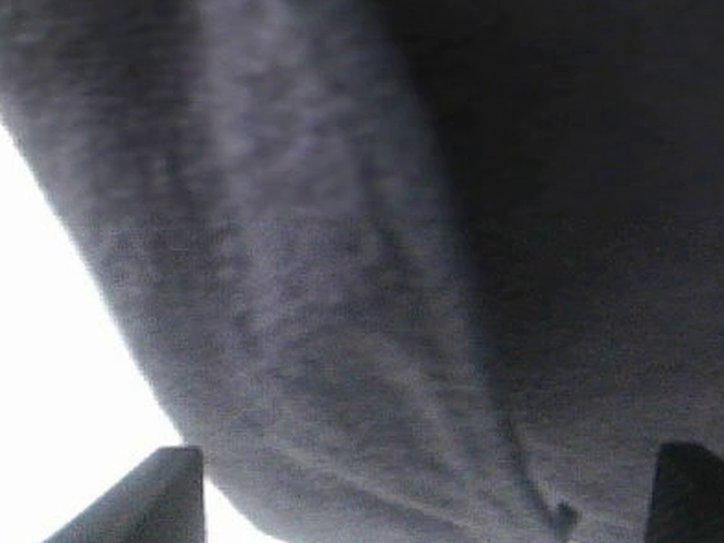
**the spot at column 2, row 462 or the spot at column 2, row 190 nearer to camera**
the spot at column 2, row 462

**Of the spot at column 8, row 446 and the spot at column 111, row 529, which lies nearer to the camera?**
the spot at column 111, row 529

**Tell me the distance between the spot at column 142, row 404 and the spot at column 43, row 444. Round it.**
3 cm

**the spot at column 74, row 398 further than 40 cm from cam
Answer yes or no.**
no

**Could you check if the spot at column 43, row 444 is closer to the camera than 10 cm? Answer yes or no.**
no

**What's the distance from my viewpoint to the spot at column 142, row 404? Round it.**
27 cm

